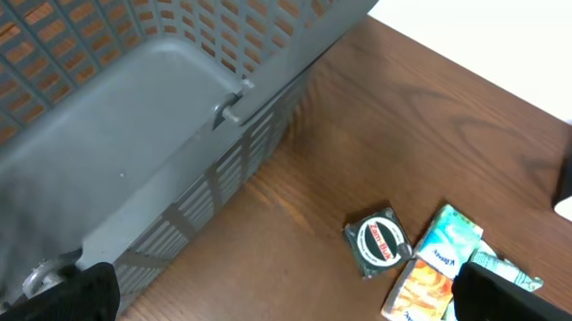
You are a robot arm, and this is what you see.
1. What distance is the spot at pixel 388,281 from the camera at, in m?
0.407 metres
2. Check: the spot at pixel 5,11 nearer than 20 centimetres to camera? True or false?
false
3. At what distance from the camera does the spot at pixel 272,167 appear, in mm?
447 millimetres
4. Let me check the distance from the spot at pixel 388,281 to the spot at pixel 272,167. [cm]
19.6 centimetres
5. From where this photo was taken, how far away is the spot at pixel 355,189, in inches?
17.6 inches
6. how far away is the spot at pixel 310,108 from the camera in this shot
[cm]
48.5 centimetres
